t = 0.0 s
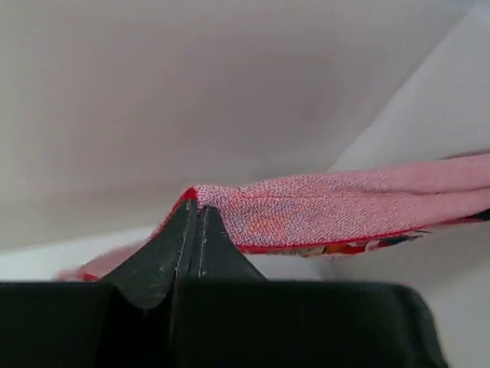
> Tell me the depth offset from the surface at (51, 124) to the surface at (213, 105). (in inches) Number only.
4.9
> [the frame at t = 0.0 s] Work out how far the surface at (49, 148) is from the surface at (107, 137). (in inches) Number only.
2.8
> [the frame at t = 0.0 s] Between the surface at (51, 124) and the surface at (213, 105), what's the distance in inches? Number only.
8.6
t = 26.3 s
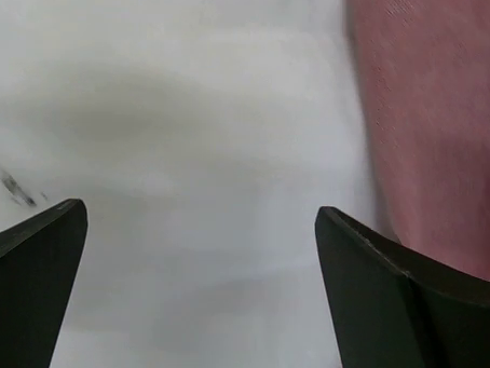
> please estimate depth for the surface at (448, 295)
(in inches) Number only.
2.8
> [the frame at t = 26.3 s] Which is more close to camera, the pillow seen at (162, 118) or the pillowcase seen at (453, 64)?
pillow
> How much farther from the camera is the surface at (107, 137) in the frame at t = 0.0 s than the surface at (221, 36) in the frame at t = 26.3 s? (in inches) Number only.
12.9
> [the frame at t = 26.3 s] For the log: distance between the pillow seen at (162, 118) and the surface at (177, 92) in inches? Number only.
0.5
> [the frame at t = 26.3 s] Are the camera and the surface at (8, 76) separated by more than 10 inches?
no
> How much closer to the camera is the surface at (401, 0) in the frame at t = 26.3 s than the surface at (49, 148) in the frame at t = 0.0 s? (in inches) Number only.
10.7
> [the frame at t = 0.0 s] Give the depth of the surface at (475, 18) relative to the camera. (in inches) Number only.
29.6
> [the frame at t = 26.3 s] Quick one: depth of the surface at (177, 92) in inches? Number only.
7.6
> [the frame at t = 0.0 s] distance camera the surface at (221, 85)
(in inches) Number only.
22.1
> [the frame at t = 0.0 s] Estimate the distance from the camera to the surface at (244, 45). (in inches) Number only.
20.5
